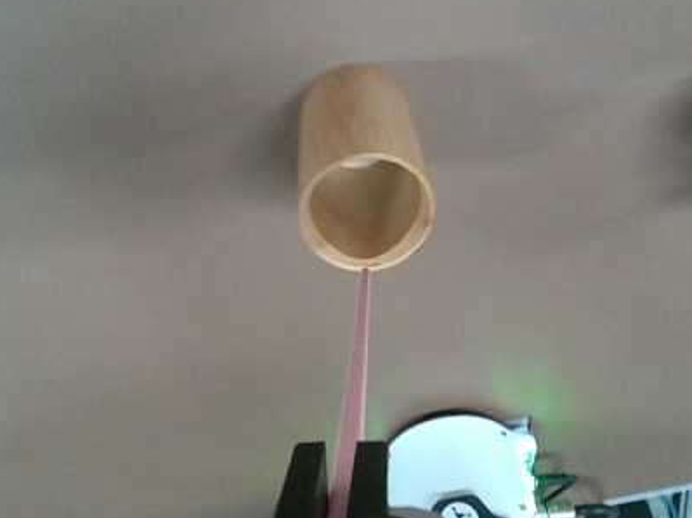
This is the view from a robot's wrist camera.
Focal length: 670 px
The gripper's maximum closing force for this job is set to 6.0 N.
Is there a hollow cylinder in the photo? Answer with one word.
Yes

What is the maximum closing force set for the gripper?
It is 6.0 N.

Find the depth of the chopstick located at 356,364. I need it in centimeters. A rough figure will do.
22 cm.

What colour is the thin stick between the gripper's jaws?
The stick is pink.

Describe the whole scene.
A light wooden hollow cylinder lies on a plain greyish surface with its open end facing the camera. Dark gripper jaws at the bottom hold a thin pink stick whose tip reaches the cylinder's rim. To the lower right are a white rounded device, some cables and a faint green glow on the surface.

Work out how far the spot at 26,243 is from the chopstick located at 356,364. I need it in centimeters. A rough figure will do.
41 cm.

